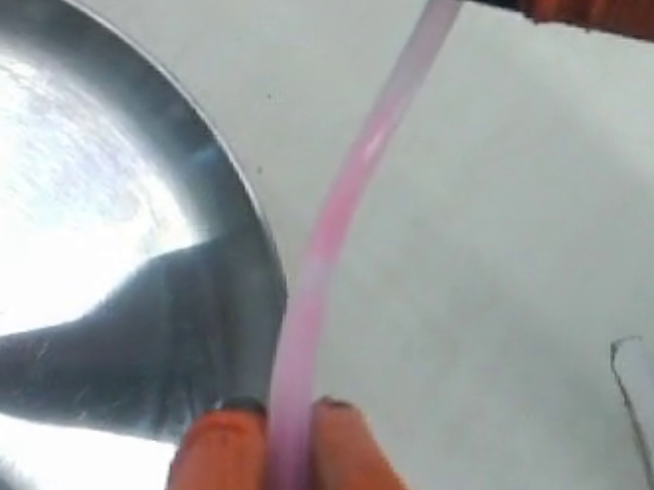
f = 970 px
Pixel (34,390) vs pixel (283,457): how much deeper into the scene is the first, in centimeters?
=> The depth gap between pixel (283,457) and the farther pixel (34,390) is 19 cm.
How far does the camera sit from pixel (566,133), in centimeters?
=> Looking through the camera, pixel (566,133) is about 42 cm away.
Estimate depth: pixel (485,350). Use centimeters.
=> Relative to the camera, pixel (485,350) sits at a depth of 38 cm.
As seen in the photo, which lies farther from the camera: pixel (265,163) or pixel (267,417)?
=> In terms of distance to the camera, between pixel (265,163) and pixel (267,417) the larger belongs to pixel (265,163).
